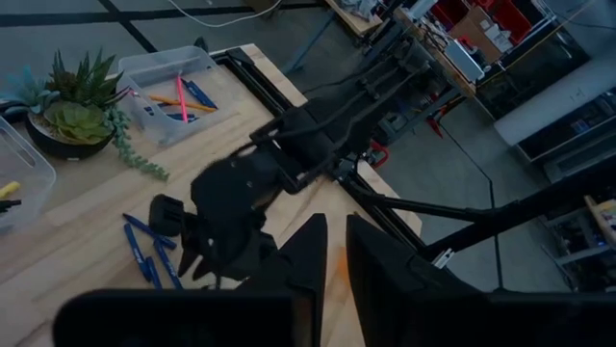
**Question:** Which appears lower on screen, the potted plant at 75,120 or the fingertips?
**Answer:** the fingertips

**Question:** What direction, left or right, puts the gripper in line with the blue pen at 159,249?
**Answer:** left

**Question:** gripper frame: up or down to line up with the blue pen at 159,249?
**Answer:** down

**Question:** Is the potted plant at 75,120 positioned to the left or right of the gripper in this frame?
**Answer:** left

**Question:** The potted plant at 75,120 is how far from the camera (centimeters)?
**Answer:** 39.6

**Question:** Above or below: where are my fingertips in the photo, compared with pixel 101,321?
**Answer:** above

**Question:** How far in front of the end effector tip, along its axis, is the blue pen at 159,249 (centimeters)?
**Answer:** 28.8

